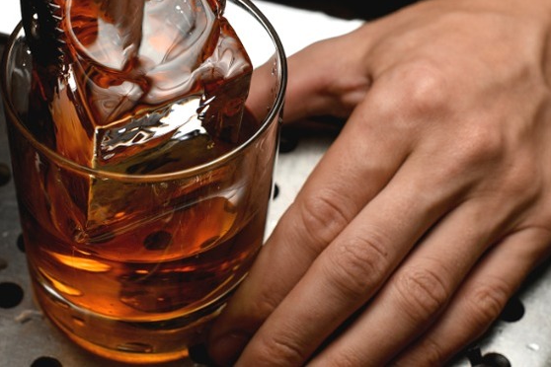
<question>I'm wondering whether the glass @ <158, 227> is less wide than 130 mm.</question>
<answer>yes</answer>
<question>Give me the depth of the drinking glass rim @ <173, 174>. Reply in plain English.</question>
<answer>417 mm.</answer>
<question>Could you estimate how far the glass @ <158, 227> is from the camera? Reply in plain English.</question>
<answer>I'd estimate 447 mm.</answer>
